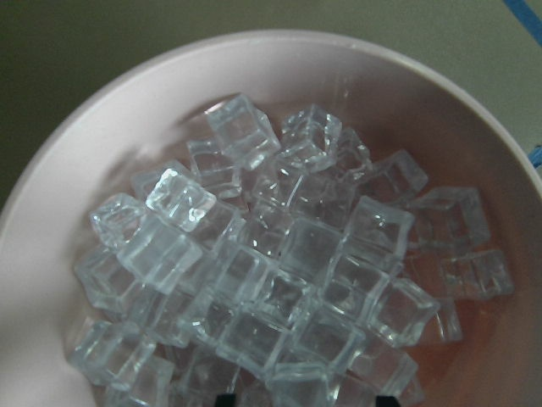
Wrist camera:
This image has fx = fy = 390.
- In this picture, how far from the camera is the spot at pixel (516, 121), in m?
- ~0.232 meters
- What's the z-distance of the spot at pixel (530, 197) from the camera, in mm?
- ~137 millimeters
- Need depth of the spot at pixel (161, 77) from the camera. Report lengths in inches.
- ~5.2 inches
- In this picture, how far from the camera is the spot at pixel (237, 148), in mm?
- ~166 millimeters
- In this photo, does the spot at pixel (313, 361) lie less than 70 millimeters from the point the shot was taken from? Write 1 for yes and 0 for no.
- 0
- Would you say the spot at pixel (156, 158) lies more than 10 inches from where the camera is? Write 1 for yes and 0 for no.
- 0
